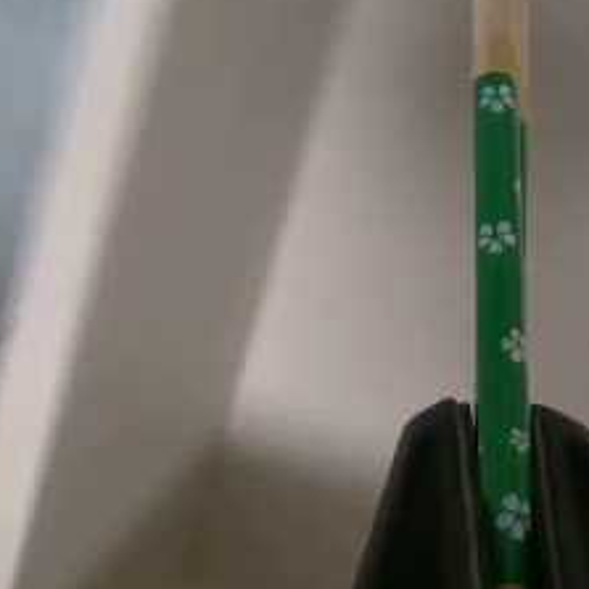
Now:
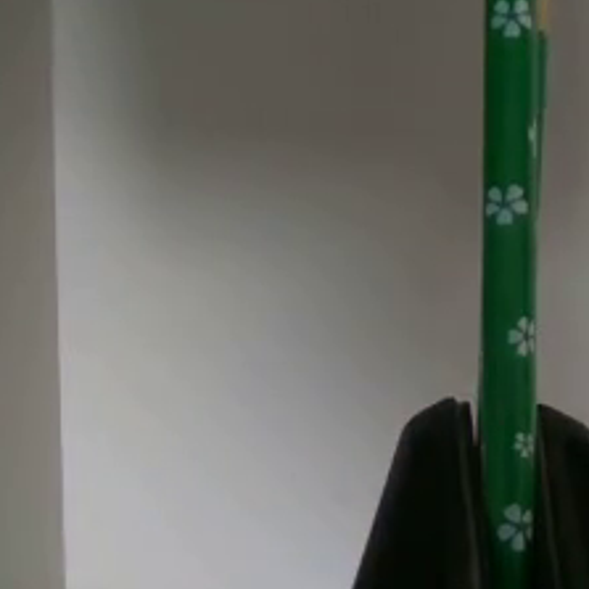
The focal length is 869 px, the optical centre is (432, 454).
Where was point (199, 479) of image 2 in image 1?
[336, 333]
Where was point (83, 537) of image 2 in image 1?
[261, 358]
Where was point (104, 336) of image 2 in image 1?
[307, 241]
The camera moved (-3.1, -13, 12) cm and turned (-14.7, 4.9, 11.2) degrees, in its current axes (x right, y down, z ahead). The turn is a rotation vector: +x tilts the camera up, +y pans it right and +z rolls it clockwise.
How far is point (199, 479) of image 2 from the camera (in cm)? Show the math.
Match in image 1: (336, 333)
Lens distortion: small
Without the rotation = (336, 333) rotated by (14.7, -4.9, -11.2) degrees = (204, 121)
Shift in y = 121 - 479 = -358 px
Pixels from centre = 121 - 454 = -333 px
Depth = (focal length · move down - pixels from centre · move ahead) / shift = (869 · (-13) - (-333) · 12) / (-358) = (-11297 - (-3996)) / (-358) = -7301 / (-358) = 20.4 cm
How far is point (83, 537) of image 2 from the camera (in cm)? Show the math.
Match in image 1: (261, 358)
Lens distortion: small
Without the rotation = (261, 358) rotated by (14.7, -4.9, -11.2) degrees = (130, 164)
Shift in y = 164 - 537 = -373 px
Pixels from centre = 164 - 454 = -290 px
Depth = (focal length · move down - pixels from centre · move ahead) / shift = (869 · (-13) - (-290) · 12) / (-373) = (-11297 - (-3480)) / (-373) = -7817 / (-373) = 21.0 cm
